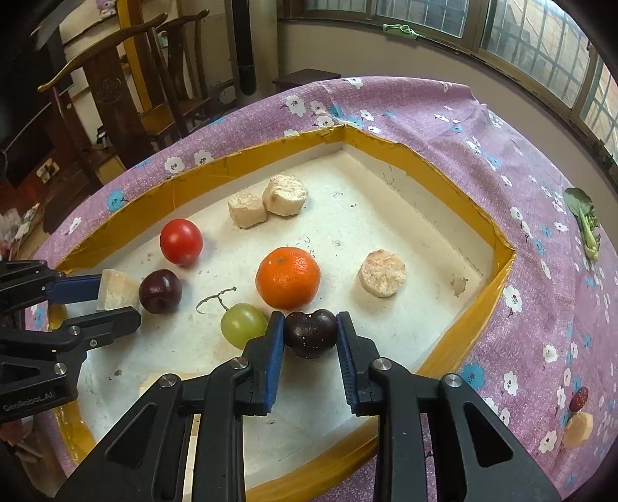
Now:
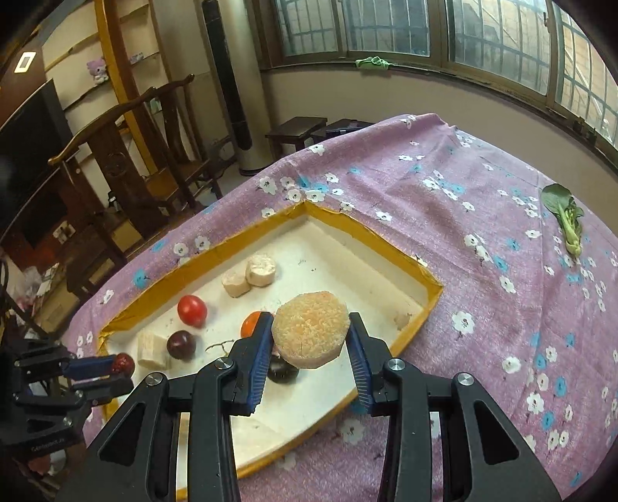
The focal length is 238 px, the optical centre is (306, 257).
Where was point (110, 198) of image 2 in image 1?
[99, 134]
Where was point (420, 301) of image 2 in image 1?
[479, 265]
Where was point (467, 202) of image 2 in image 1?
[504, 176]
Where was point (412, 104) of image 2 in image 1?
[434, 78]
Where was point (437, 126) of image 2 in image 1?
[469, 100]
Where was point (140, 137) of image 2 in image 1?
[139, 72]
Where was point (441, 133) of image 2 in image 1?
[473, 107]
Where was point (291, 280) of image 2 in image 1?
[324, 214]
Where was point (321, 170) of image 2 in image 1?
[356, 105]
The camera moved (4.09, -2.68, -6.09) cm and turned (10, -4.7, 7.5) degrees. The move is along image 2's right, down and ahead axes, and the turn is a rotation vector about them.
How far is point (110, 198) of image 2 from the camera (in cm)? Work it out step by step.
In image 1: (99, 134)
Lens distortion: too large to triangulate
Depth by eye ≈ 126.4 cm
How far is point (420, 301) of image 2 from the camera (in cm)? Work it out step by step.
In image 1: (479, 265)
Lens distortion: too large to triangulate
Depth by eye ≈ 19.4 cm
